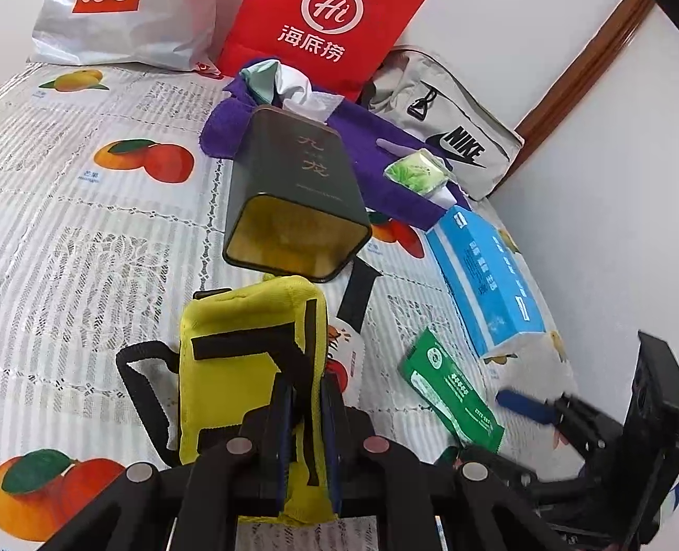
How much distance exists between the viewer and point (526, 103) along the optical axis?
2.121 ft

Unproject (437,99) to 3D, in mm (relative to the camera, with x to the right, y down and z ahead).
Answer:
(170, -296, 465)

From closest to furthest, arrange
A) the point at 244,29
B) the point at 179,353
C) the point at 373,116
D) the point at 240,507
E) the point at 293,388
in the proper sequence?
1. the point at 240,507
2. the point at 293,388
3. the point at 179,353
4. the point at 244,29
5. the point at 373,116

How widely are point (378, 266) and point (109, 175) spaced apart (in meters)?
0.231

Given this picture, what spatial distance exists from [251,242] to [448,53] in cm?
62.3

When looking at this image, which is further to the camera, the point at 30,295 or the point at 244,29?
the point at 244,29

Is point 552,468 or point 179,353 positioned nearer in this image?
point 179,353

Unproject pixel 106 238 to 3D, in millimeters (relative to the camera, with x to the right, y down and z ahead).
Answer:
(-137, -25, 155)

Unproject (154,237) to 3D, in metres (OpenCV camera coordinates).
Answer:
(-0.113, -0.026, 0.175)

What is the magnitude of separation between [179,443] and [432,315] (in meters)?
0.232

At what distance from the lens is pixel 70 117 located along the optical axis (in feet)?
0.611

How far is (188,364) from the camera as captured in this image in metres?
0.128

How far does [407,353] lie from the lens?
0.234 m

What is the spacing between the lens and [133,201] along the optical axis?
0.593ft

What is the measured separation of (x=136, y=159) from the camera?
20.2cm

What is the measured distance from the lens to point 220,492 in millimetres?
53

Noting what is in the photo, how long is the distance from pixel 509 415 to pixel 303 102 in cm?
34.5

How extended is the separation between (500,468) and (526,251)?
0.703 metres

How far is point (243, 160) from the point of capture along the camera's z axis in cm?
20.2

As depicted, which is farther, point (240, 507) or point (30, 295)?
point (30, 295)

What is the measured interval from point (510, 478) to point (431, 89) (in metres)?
0.532

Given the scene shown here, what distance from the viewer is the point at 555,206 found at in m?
0.659

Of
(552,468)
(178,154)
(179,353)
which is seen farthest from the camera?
(552,468)
